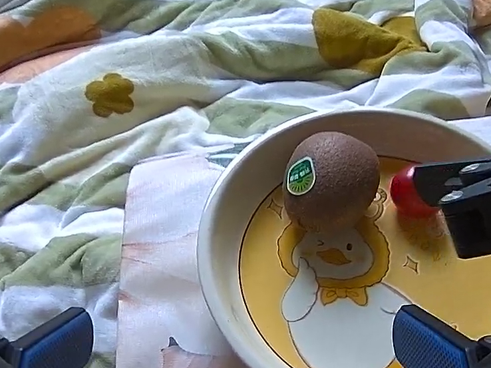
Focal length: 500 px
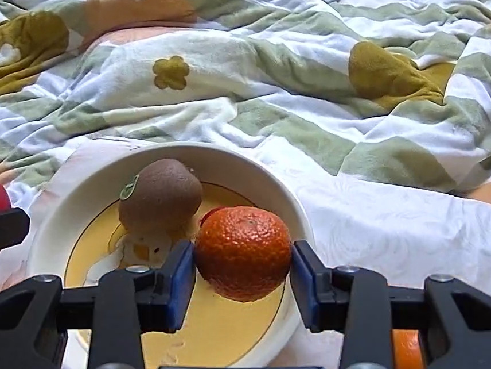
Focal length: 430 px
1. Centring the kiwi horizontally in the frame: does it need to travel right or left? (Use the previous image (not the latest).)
left
